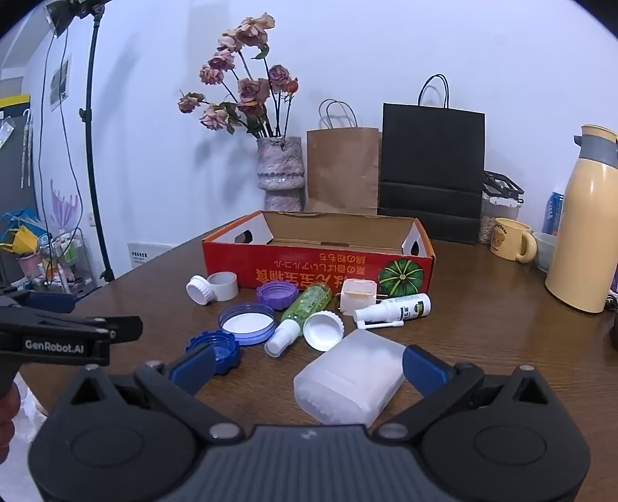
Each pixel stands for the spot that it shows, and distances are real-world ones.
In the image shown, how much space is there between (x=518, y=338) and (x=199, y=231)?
1.083 meters

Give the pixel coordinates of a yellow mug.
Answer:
(510,239)

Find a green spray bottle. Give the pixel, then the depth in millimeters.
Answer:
(301, 313), 312 millimeters

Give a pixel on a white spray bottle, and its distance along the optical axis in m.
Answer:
[394,309], 0.327 m

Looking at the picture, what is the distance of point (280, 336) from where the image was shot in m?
0.282

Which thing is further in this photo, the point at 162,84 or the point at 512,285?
the point at 162,84

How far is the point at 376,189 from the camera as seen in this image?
71.7cm

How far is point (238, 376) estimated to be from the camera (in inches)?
10.25

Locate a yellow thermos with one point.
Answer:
(579, 224)

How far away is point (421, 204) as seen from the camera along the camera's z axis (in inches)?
25.59

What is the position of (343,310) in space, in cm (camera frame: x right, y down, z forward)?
(4.1, 3.9, 35.5)

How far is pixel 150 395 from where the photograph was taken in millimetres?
67

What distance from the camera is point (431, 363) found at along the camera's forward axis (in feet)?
0.331

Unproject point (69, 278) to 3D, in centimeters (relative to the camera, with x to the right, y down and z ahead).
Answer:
(-159.3, -0.5, 139.8)

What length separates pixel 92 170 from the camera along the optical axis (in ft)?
2.297

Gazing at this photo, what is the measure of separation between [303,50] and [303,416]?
92.4 centimetres

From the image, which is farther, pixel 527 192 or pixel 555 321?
pixel 527 192

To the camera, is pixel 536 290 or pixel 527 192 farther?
pixel 527 192

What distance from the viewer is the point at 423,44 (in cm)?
55.1

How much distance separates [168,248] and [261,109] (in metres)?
0.784

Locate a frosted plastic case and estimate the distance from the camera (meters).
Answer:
(349, 382), 0.197 meters

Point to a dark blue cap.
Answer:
(216, 348)

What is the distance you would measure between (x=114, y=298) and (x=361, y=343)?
1.340 feet
